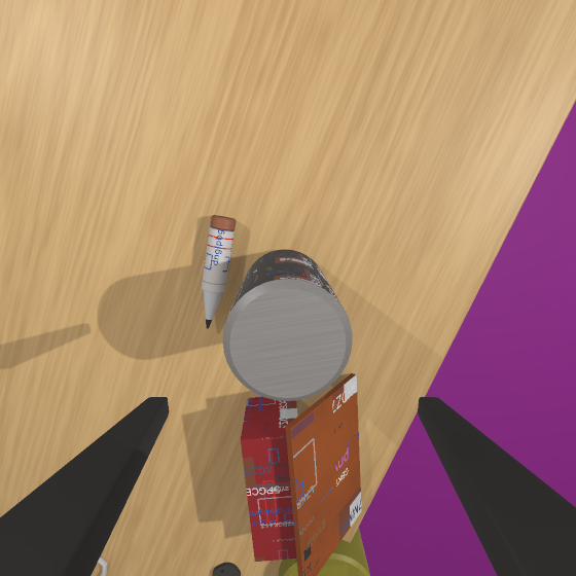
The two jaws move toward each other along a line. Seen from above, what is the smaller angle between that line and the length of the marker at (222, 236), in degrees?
79
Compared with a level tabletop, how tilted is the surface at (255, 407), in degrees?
90
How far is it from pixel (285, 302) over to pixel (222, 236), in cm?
11.5
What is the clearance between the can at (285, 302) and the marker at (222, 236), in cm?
1.3
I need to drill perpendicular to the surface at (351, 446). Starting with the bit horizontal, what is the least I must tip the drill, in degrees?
40
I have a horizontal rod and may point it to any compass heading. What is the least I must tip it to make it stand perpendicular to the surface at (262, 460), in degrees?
90
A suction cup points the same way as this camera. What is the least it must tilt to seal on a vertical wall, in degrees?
77
